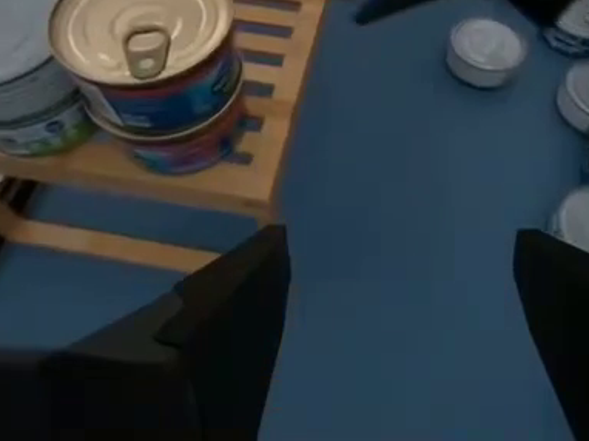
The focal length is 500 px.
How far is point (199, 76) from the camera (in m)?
0.228
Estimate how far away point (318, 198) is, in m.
0.474
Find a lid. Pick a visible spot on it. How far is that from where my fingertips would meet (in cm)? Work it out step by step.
Where the fingertips would meet: pixel (405, 255), depth: about 11.0 cm
Lid: pixel (142, 17), depth: about 23.4 cm
Ahead = object depth - fingertip depth = 23.4 - 11.0 = 12.4 cm
Right of the fingertips: about -11.2 cm
Down from the fingertips: about -9.0 cm
Straight-line distance = sqrt(ahead^2 + right^2 + down^2) = sqrt(12.4^2 + (-11.2)^2 + (-9.0)^2) = 19.0 cm
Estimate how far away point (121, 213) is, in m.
0.455
